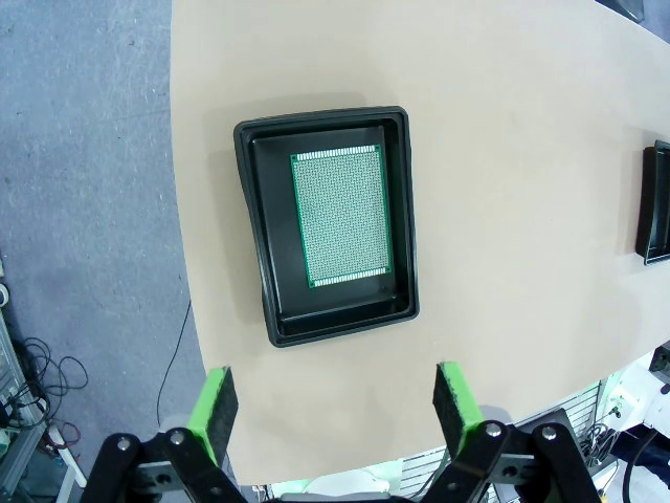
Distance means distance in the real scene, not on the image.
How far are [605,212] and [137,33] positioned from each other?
1263 millimetres

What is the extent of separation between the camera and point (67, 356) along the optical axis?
114.0 centimetres

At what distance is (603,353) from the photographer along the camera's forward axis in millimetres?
498

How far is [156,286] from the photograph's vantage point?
116.0cm

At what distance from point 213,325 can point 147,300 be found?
0.99m

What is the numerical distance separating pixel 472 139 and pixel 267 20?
22.2 centimetres

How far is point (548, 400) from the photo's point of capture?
19.08 inches

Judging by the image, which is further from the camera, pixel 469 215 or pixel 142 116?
pixel 142 116

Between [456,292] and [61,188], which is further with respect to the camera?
[61,188]

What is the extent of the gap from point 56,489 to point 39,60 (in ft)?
5.62

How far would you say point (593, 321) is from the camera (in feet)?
1.53

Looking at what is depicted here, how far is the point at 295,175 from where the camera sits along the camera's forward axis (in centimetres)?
31.0

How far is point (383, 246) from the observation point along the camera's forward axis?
0.35 m

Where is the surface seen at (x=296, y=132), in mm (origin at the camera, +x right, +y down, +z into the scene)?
(-31, -100, 294)

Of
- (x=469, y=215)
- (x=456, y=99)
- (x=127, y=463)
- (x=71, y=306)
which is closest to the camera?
(x=127, y=463)

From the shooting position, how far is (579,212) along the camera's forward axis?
1.325 ft

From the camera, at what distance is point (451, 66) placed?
1.046 ft

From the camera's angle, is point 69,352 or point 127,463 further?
point 69,352

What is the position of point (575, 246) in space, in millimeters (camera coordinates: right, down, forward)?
(307, -13, 415)

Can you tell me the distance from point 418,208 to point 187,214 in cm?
20.8

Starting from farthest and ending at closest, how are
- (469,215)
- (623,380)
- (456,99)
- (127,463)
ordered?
(623,380) > (469,215) > (456,99) > (127,463)

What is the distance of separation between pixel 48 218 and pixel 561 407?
5.196 ft

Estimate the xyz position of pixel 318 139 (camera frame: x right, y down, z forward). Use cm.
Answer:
(-1.3, -9.8, 30.6)
